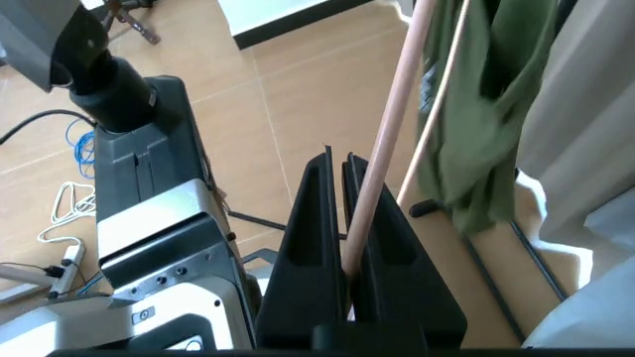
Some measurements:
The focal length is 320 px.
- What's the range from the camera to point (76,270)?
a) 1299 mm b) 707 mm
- a) 1299 mm
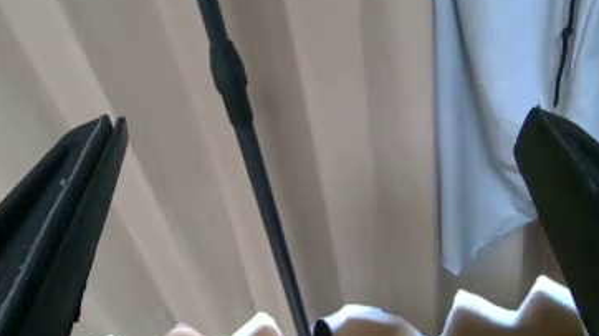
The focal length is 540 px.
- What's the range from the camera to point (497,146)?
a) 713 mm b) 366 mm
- a) 713 mm
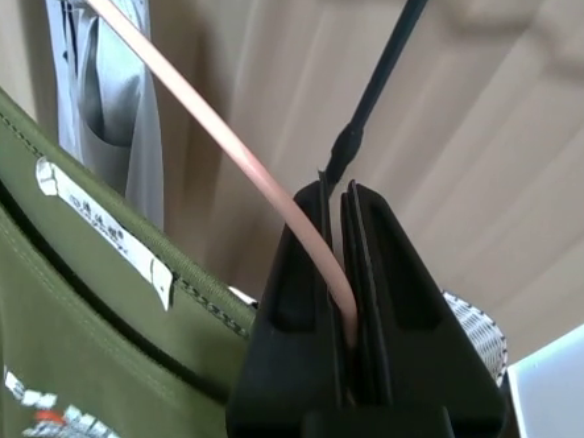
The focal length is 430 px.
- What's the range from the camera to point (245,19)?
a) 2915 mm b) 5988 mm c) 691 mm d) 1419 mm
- c) 691 mm
